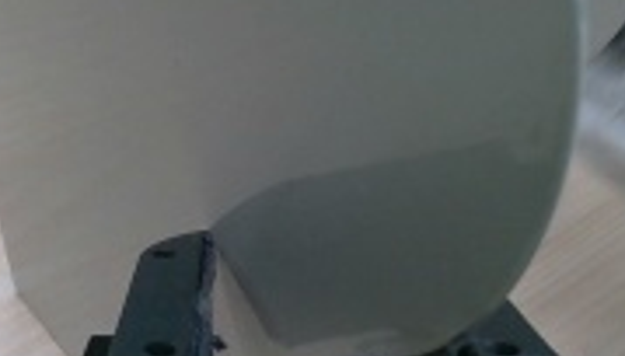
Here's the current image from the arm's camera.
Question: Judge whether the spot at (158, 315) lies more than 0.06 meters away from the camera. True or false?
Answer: true

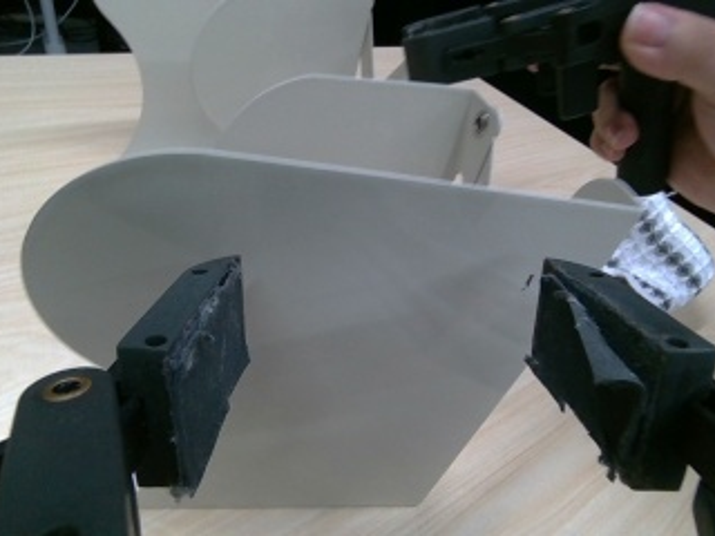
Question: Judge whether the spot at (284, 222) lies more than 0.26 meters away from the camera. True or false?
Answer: false

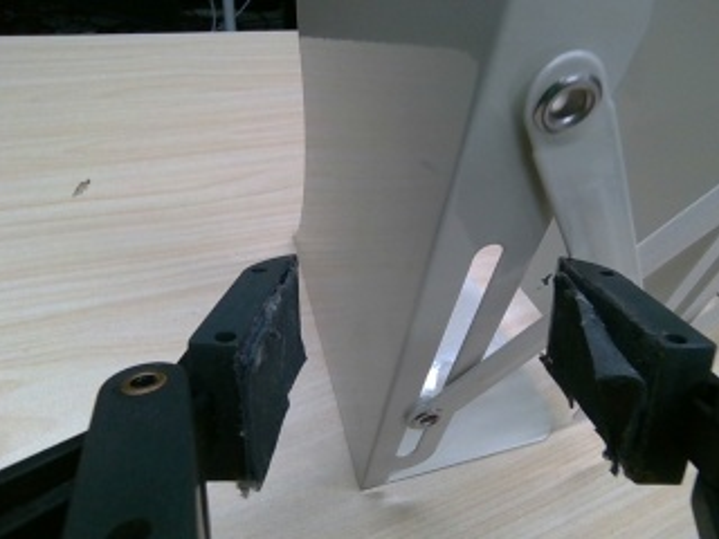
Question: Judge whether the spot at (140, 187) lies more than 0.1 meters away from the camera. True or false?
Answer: true

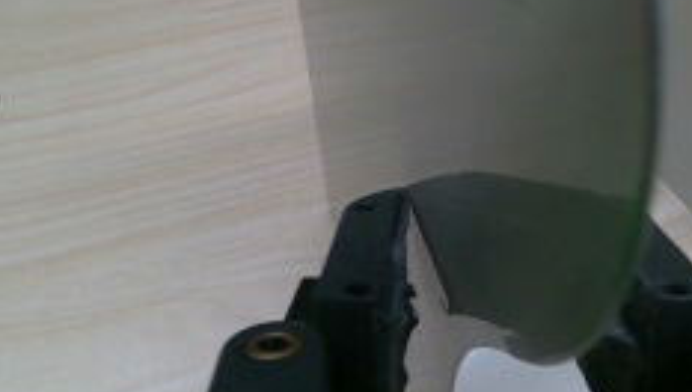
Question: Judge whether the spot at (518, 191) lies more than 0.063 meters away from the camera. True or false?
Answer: true

